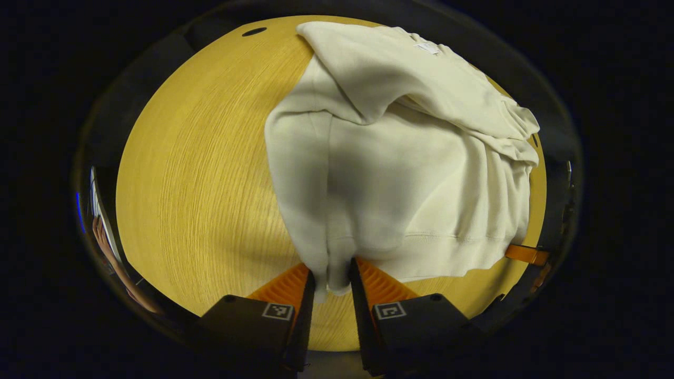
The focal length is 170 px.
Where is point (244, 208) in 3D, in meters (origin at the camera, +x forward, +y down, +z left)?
(0.177, 0.021, 0.108)

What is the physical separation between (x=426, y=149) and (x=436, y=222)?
3.96 inches

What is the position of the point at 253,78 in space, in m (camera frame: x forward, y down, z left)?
(0.178, -0.201, 0.126)

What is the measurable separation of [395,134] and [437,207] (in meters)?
0.111

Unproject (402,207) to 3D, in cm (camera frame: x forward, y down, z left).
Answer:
(17.5, 1.9, -7.4)

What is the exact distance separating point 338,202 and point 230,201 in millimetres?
131

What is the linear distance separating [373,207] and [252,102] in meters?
0.218

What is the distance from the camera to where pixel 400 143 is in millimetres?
167

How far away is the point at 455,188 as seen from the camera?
0.181 metres

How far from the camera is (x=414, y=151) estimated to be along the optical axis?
0.167m

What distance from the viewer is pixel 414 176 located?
0.553 feet

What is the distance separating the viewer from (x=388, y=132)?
16.6 centimetres

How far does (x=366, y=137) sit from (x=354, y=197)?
0.074 m

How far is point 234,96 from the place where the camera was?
0.175 metres

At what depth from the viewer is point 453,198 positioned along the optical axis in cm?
18.1

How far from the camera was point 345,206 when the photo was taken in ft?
0.571

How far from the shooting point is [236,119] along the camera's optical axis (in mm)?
175

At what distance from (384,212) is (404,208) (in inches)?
0.97
